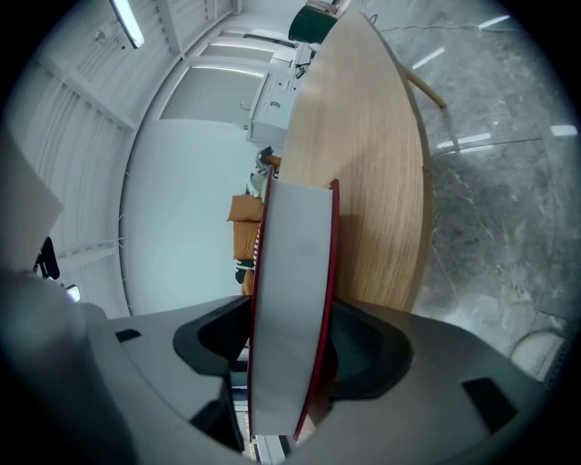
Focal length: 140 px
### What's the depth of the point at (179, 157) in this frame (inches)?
Approx. 60.4 in

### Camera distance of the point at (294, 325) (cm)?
Approx. 7.8 cm

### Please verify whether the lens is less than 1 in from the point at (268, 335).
Nope

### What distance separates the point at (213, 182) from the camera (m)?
Approx. 1.730 m

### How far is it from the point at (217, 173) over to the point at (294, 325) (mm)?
Approx. 2107 mm

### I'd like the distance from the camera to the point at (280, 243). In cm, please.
Approx. 8.5 cm

